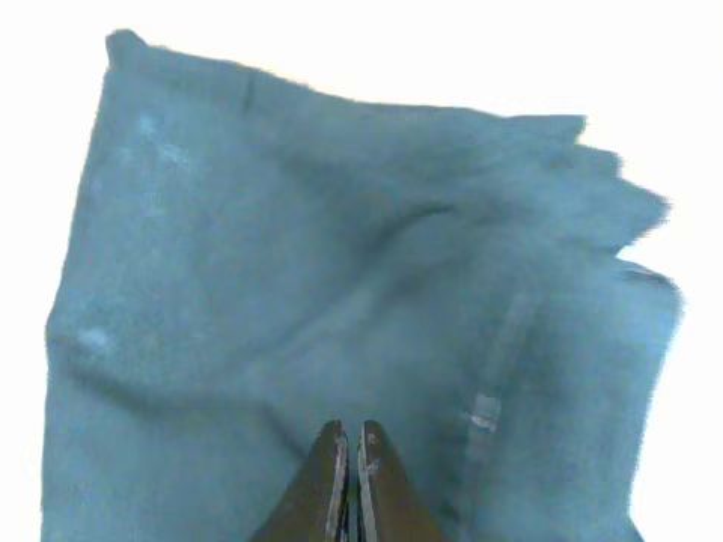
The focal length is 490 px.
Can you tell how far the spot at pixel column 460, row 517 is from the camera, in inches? Roughly 8.3 in.
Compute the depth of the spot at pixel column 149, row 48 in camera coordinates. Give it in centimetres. Maybe 17.5 cm.
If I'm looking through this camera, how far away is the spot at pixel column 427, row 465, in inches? Maybe 8.1 in.
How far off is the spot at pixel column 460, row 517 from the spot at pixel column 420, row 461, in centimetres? I'd say 3.3 cm.
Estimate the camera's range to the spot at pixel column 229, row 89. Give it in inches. 7.3 in or so.
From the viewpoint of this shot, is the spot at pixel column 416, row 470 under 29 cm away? yes
